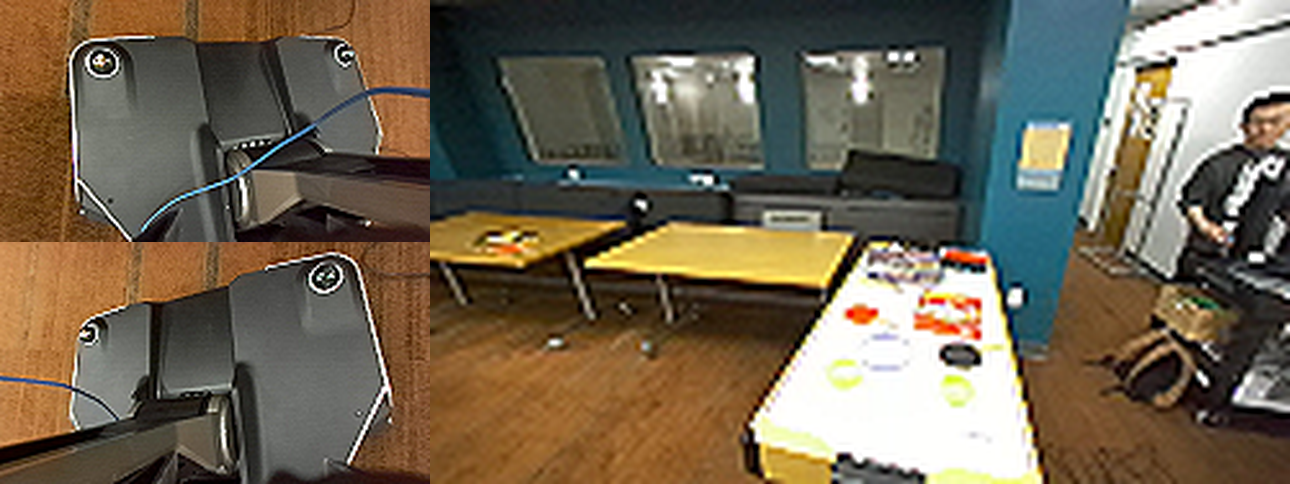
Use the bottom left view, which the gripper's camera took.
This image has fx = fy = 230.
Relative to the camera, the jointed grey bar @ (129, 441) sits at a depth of 18.7 centimeters.
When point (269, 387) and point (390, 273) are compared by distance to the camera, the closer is point (269, 387).
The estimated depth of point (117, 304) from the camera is 91.2 centimeters.
